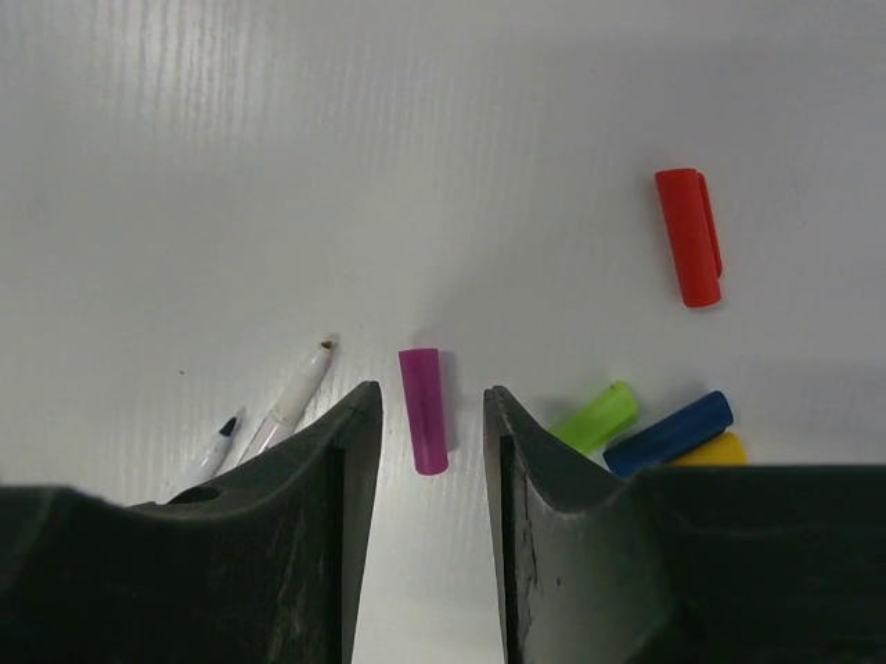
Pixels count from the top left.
(1) If the camera pans right, does the dark blue cap at (x=706, y=418) leave the frame later or earlier than whatever is at the centre right now?
Solution: later
(2) Suppose a hand presses on the camera-view right side of the green cap at (x=611, y=414) and shoves it sideways; will the green cap at (x=611, y=414) go toward the gripper or away from the gripper?
Solution: toward the gripper
(3) To guide a person at the camera from the magenta cap at (x=420, y=363) to the green cap at (x=611, y=414), do I say go left or right?
Solution: right
(4) If a divider is placed between the dark blue cap at (x=706, y=418) and the magenta cap at (x=420, y=363), on which side of it in the image does the magenta cap at (x=420, y=363) end up, left or right?
Solution: left
